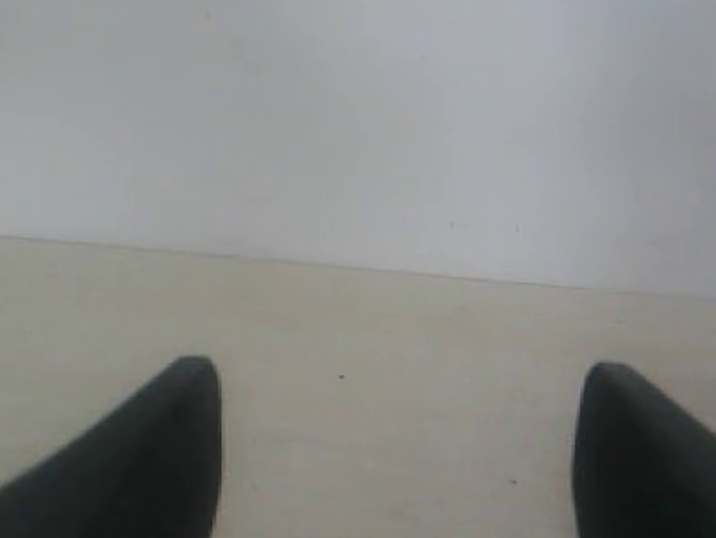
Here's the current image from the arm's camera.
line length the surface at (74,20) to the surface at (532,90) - 33.5 cm.
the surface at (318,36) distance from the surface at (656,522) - 56.3 cm.
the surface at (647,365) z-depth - 60.5 cm.
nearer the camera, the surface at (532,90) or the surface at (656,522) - The surface at (656,522).
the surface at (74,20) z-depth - 61.7 cm.
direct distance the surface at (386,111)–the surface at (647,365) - 26.4 cm.
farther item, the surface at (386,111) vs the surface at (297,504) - The surface at (386,111).
